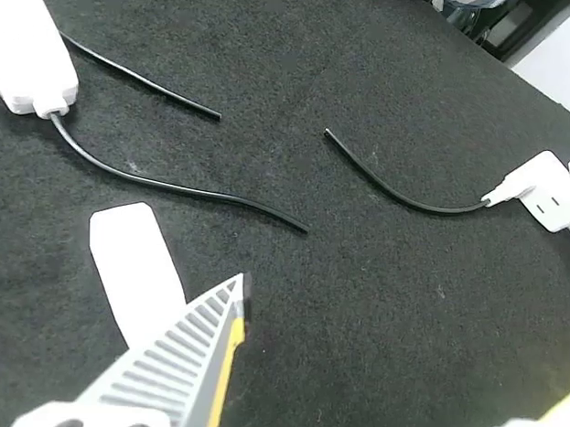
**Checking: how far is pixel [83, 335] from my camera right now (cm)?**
14.8 cm.

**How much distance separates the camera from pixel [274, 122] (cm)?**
23.1 cm.

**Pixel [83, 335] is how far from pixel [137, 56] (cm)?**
14.1 cm.

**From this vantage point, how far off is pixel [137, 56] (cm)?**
21.3 cm.

